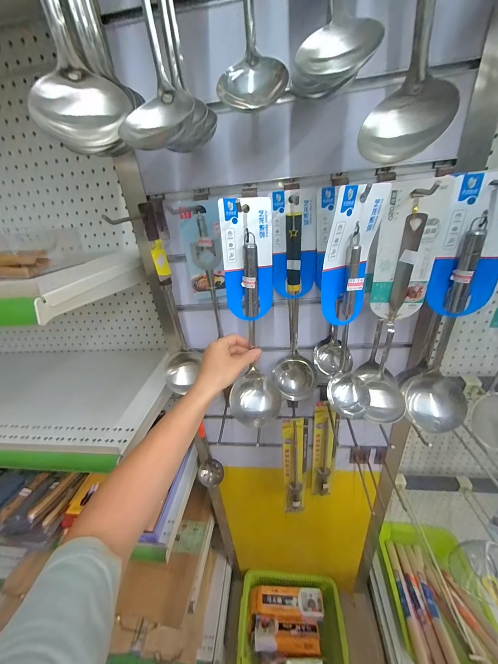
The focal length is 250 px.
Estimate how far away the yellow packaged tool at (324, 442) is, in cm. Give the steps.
Opposite edges: (326, 400), (322, 495)
True size parallel to the image plane ≈ 23.2 cm
Size in pixels = sqrt((326 - 322)^2 + (495 - 400)^2) = 95 px
Depth = focal length * true size / size in pixels = 250 * 23.2 / 95 = 61.1 cm
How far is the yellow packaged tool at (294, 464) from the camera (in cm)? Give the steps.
Opposite edges: (294, 417), (294, 511)
True size parallel to the image plane ≈ 22.1 cm
Size in pixels = 511 - 417 = 94 px
Depth = focal length * true size / size in pixels = 250 * 22.1 / 94 = 58.8 cm
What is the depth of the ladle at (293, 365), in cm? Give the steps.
Opposite edges: (294, 212), (294, 401)
True size parallel to the image plane ≈ 35.1 cm
Size in pixels = 401 - 212 = 189 px
Depth = focal length * true size / size in pixels = 250 * 35.1 / 189 = 46.4 cm
